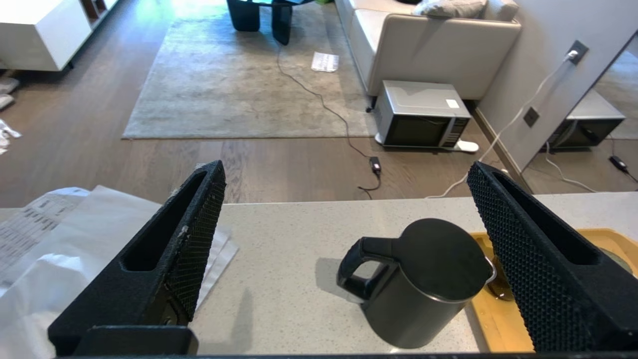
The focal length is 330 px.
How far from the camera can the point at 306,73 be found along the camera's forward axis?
7.934ft

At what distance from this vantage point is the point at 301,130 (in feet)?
6.630

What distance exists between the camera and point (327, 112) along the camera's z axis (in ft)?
7.010

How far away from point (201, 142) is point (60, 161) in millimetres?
736

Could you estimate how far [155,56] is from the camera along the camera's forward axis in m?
2.427

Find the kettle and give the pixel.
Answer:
(423, 281)

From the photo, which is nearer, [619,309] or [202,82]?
[619,309]

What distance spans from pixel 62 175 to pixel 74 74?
3.153 ft

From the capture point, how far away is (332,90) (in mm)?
2299

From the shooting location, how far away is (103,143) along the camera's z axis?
6.028ft

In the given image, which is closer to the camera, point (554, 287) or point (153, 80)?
point (554, 287)

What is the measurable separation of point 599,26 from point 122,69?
279.7 centimetres

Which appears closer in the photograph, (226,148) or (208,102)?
(226,148)

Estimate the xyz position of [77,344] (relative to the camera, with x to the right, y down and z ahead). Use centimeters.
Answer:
(-4.7, 3.1, 6.2)

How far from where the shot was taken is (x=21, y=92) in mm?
2030

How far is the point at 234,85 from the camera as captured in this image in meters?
2.275

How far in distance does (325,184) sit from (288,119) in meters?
0.574

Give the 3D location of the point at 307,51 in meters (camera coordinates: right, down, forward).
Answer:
(-0.102, -1.086, 2.626)
